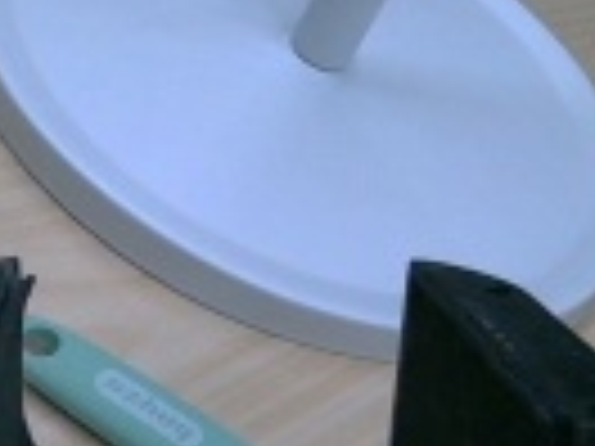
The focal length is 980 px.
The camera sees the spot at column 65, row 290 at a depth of 21.4 centimeters.
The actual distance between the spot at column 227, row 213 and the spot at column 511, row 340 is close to 14.7 centimeters.
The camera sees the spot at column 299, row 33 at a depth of 29.6 centimeters.
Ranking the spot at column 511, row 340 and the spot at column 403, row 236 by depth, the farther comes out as the spot at column 403, row 236.
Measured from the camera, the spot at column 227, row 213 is 23.6 centimeters away.
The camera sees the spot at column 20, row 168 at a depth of 23.4 centimeters.
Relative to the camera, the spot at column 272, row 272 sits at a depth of 22.9 centimeters.
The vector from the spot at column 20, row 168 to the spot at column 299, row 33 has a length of 10.0 centimeters.
